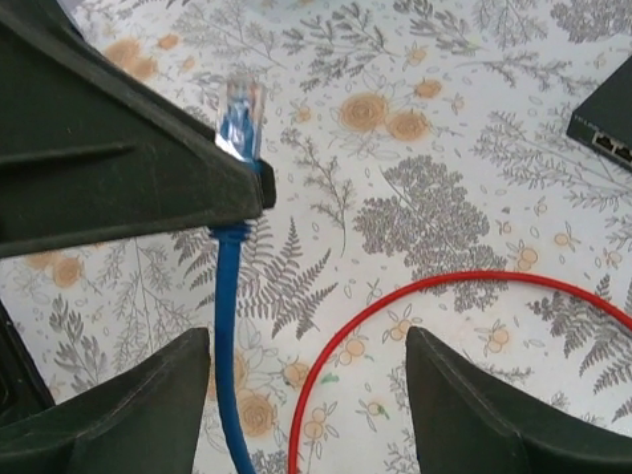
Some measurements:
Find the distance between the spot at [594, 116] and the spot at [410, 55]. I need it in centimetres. 16.1 cm
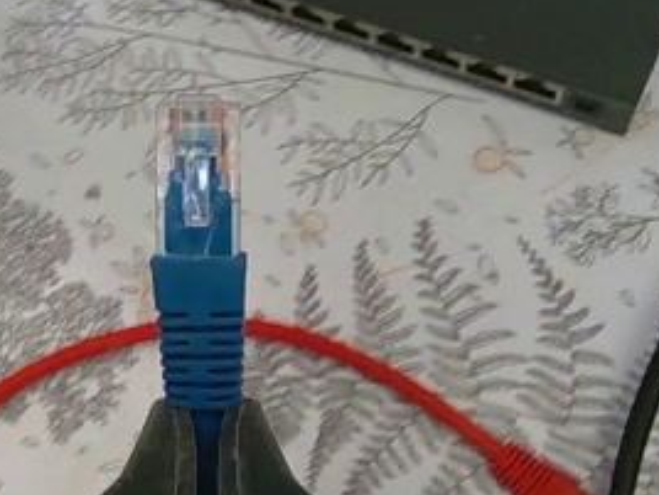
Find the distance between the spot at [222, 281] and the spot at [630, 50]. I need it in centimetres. 18.1 cm
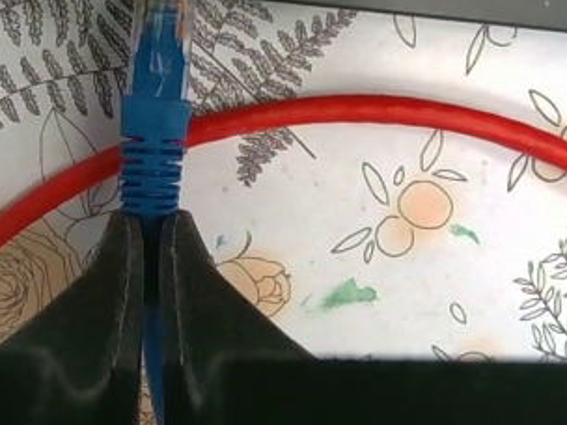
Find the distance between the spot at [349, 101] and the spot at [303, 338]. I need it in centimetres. 5.7 cm
